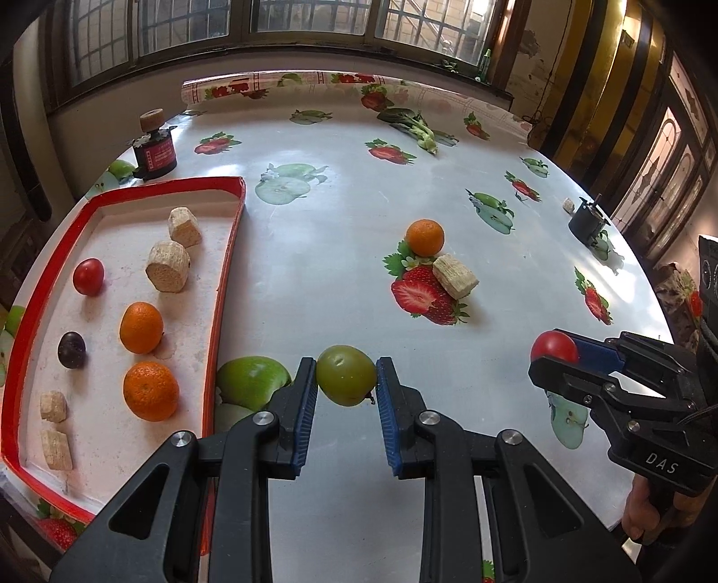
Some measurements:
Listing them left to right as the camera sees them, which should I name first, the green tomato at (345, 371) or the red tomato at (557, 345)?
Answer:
the green tomato
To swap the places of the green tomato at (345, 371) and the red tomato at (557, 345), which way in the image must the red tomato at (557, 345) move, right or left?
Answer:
left
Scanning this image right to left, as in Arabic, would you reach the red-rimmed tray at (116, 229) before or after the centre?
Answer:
after
